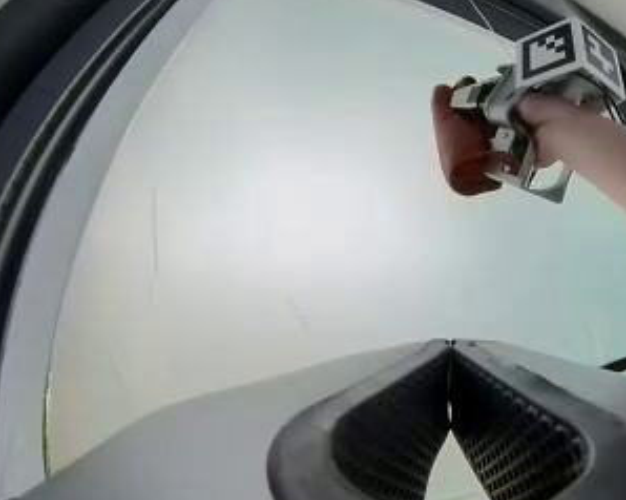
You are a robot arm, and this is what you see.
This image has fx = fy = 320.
**Taking point 259,335 as the reference, how far behind it is point 293,122 in depth (cm)? Answer in a sentence.**
Relative to point 259,335, point 293,122 is further back by 8 cm.

**Need depth of point 179,299 from the camera. Use cm. Answer in a sentence.**
Point 179,299 appears at a camera distance of 23 cm.

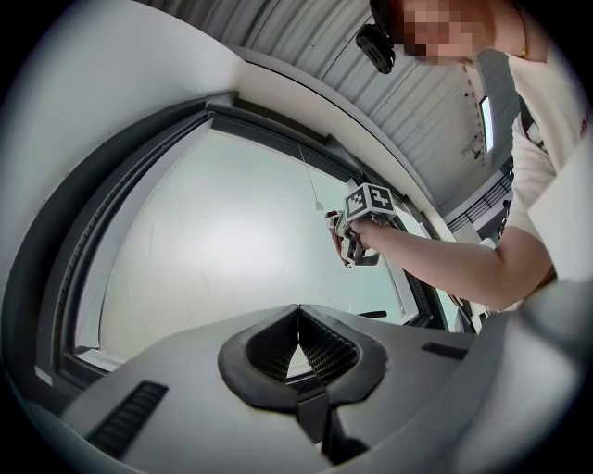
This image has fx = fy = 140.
**Need depth of point 372,237 from the camera. Use cm. Answer in a sentence.**
Point 372,237 appears at a camera distance of 26 cm.

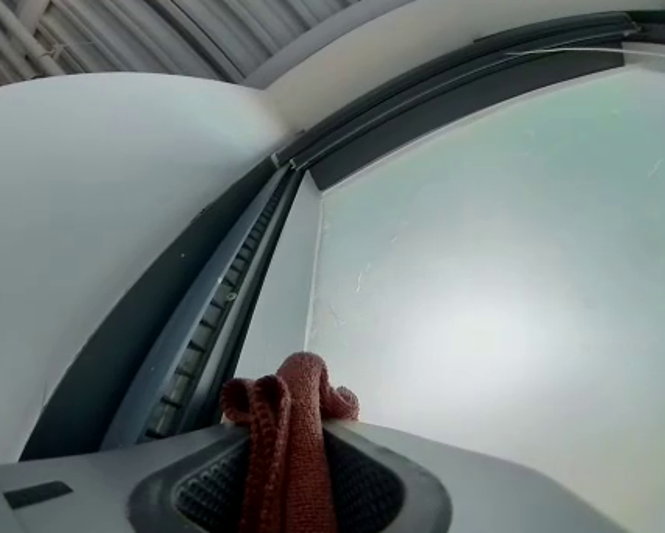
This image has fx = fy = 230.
**Need depth of point 119,384 from the camera. Use cm. Answer in a sentence.**
Point 119,384 appears at a camera distance of 8 cm.

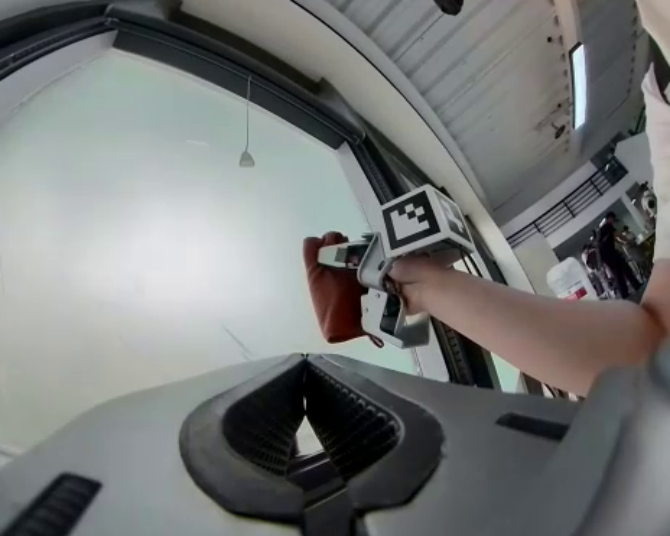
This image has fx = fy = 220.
**Need depth of point 371,124 from the camera. Use cm. Answer in a sentence.**
Point 371,124 appears at a camera distance of 143 cm.

